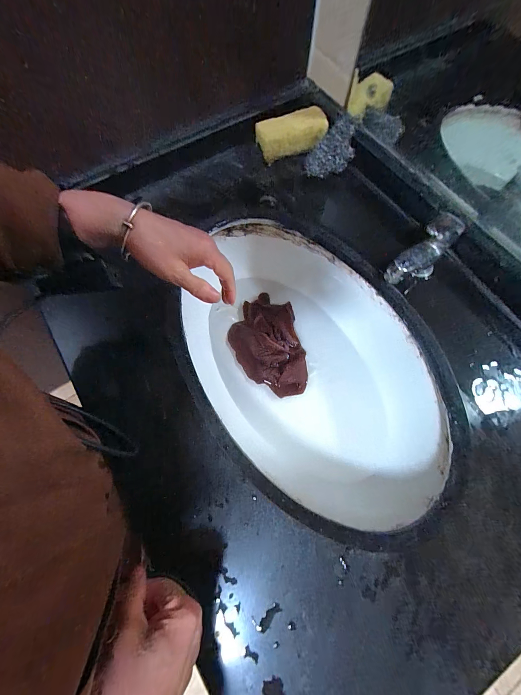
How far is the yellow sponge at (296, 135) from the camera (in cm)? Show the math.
Endpoints: (257, 144), (328, 120)
Actual size ≈ 13.9 cm
Size in the image = √((328 − 257)² + (144 − 120)²) = 75 px
Focal length ≈ 290 px
Distance = focal length × actual size / size in the image = 290 × 13.9 / 75 = 53.7 cm
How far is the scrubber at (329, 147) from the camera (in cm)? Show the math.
Endpoints: (355, 120), (308, 176)
Actual size ≈ 12.6 cm
Size in the image = √((355 − 308)² + (176 − 120)²) = 73 px
Distance = focal length × actual size / size in the image = 290 × 12.6 / 73 = 50.1 cm
